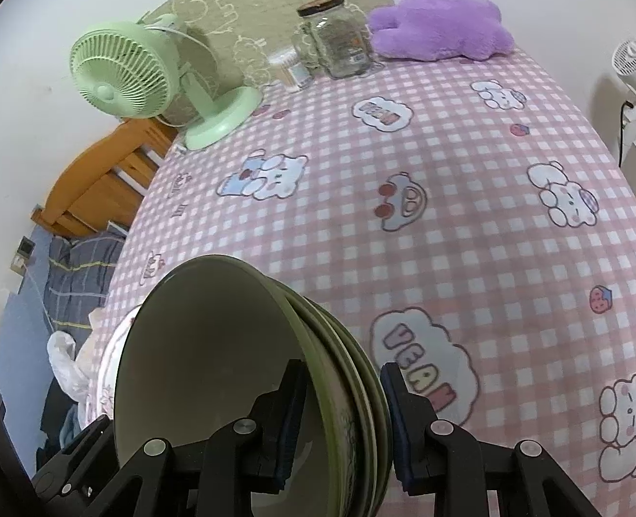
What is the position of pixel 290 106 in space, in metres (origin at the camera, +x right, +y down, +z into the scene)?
(-0.047, -0.243, 0.433)

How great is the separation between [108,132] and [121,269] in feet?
1.578

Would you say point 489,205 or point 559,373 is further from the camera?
point 489,205

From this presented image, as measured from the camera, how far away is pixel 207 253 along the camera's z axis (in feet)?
1.118

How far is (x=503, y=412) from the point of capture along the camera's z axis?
0.484 ft

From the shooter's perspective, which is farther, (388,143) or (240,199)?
(240,199)

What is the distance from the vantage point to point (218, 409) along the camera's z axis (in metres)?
0.132

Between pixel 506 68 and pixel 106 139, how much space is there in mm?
886

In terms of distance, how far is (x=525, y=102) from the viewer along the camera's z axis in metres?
0.268

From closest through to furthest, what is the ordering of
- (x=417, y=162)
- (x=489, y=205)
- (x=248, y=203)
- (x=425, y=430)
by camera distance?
(x=425, y=430), (x=489, y=205), (x=417, y=162), (x=248, y=203)

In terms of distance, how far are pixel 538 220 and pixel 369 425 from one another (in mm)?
226

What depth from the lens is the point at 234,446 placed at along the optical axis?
6.5 centimetres

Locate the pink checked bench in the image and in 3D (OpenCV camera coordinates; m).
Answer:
[441,234], at (0.100, -0.021, 0.229)

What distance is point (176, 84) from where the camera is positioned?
0.367m

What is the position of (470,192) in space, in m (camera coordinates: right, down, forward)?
(0.133, -0.062, 0.237)

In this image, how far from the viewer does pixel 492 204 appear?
224mm

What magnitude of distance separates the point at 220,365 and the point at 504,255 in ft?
0.687

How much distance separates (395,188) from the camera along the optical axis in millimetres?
271
